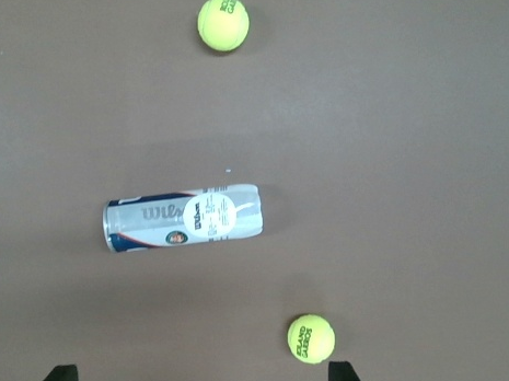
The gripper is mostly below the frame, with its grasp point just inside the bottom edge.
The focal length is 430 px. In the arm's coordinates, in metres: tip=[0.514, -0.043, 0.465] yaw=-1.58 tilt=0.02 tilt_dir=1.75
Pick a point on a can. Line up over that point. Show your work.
Can: at (223, 212)
Spot straight below the gripper: (227, 223)
Error right in the image ≈ -0.005 m
Error up in the image ≈ 0.015 m
Image right, in the arm's axes = (cos(yaw), sin(yaw)) = (cos(-1.58), sin(-1.58)) = (-0.009, -1.000)
Image up, in the arm's axes = (-sin(yaw), cos(yaw)) = (1.000, -0.009)
Move = error right × image right + error up × image up = -0.005 × (-0.009, -1.000) + 0.015 × (1.000, -0.009) = (0.015, 0.005) m
Goal = tip + move = (0.514, -0.043) + (0.015, 0.005) = (0.529, -0.038) m
Distance to move = √(0.015² + 0.005²) = 0.016 m
Lined up before moving (within 0.02 m)? 0.016 < 0.02, so yes
